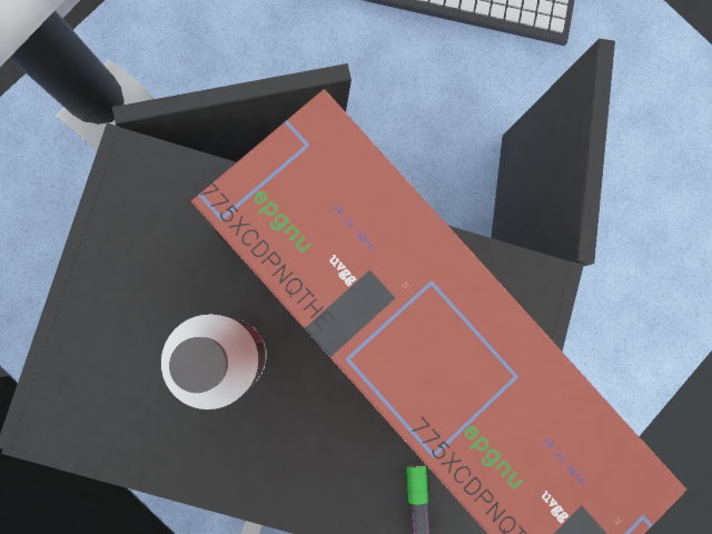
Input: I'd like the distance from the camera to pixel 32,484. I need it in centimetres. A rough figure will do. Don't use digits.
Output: one hundred thirty-one centimetres
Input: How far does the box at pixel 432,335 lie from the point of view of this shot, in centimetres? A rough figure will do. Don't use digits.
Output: twenty-one centimetres
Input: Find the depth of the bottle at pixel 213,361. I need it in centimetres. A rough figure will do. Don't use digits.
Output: thirty-six centimetres
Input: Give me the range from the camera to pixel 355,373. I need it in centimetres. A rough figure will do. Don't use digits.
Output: twenty-one centimetres
